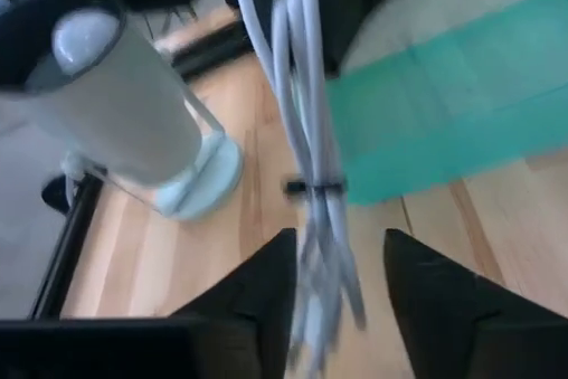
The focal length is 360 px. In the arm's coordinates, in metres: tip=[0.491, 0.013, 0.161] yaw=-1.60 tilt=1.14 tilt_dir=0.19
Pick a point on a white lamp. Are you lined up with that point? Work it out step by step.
White lamp: pixel (63, 58)
Going straight down, the gripper lands at: (342, 245)
Gap right in the picture ≈ -0.203 m
Gap up in the picture ≈ 0.199 m
Picture right, in the arm's axes = (cos(yaw), sin(yaw)) = (cos(-1.60), sin(-1.60)) = (-0.029, -1.000)
Picture up, in the arm's axes = (-sin(yaw), cos(yaw)) = (1.000, -0.029)
Move = gap right * picture right + gap up * picture up = -0.203 * (-0.029, -1.000) + 0.199 * (1.000, -0.029) = (0.205, 0.197) m
Goal = tip + move = (0.491, 0.013) + (0.205, 0.197) = (0.696, 0.210) m
Length of the move = sqrt(0.205^2 + 0.197^2) = 0.284 m
Lined up (within 0.02 m)? 0.284 >= 0.02, so no
